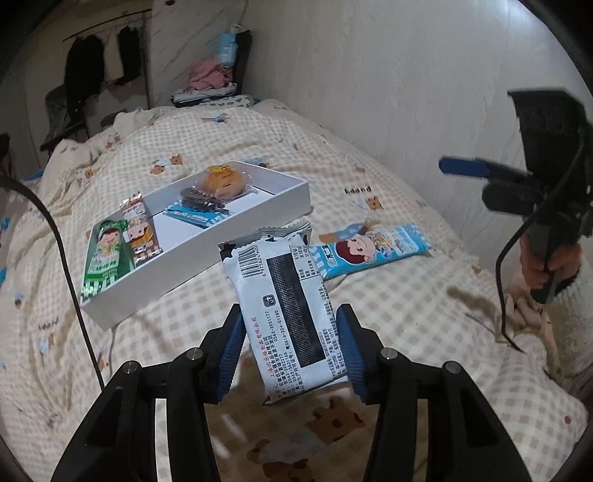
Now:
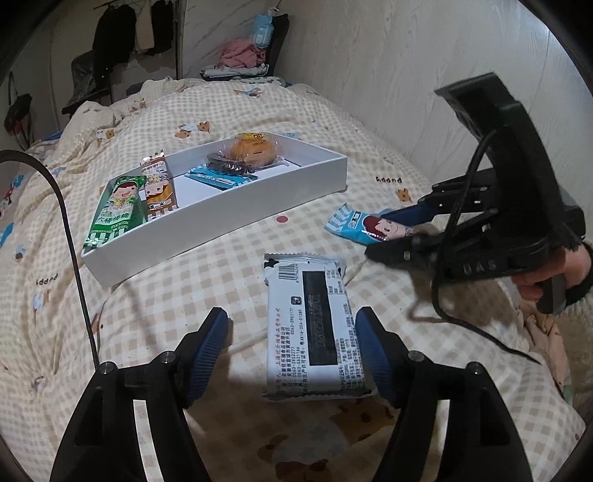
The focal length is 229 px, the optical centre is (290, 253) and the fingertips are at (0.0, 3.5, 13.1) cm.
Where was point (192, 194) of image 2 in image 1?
[171, 233]
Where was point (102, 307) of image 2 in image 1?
[104, 347]
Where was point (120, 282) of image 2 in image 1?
[117, 324]
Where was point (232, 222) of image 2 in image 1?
[208, 260]
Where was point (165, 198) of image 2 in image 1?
[147, 240]
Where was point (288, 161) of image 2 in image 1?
[257, 188]
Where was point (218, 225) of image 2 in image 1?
[197, 264]
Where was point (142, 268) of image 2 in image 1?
[134, 310]
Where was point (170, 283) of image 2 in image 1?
[160, 321]
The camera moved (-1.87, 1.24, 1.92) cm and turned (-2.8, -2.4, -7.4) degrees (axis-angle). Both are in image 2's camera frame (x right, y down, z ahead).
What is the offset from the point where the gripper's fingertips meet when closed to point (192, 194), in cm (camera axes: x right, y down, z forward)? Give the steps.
Same point in image 1: (171, 233)
Lens distortion: too large to triangulate
Depth ≈ 25.9 cm
Right of the camera ≈ -12.2 cm
Down from the camera ≈ -7.4 cm
From the fingertips = (right, down, depth) - fingertips = (-12.2, -7.4, 25.9) - (0.0, 3.5, 13.1) = (-12.2, -10.9, 12.8) cm
Would closing now pinch that exact spot? no
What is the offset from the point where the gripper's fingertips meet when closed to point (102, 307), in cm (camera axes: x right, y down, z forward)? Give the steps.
Same point in image 1: (104, 347)
Lens distortion: too large to triangulate
Depth ≈ 13.8 cm
Right of the camera ≈ -15.7 cm
Down from the camera ≈ 4.5 cm
From the fingertips = (right, down, depth) - fingertips = (-15.7, 4.5, 13.8) - (0.0, 3.5, 13.1) = (-15.7, 1.0, 0.7) cm
Would closing now pinch that exact spot? no
